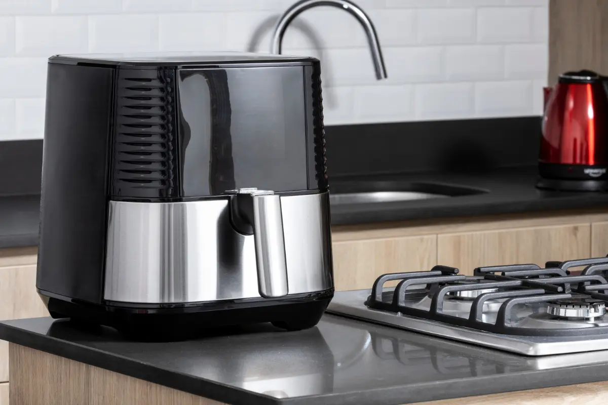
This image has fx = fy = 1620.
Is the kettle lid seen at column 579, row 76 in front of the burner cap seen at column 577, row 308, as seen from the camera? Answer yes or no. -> No
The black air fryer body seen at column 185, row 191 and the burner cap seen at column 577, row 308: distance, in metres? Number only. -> 0.50
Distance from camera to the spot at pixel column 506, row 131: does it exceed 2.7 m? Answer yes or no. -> Yes
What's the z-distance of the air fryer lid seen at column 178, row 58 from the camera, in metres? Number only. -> 2.04
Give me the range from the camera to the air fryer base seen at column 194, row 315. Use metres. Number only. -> 1.98
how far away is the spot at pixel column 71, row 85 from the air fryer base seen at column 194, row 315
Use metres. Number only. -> 0.35
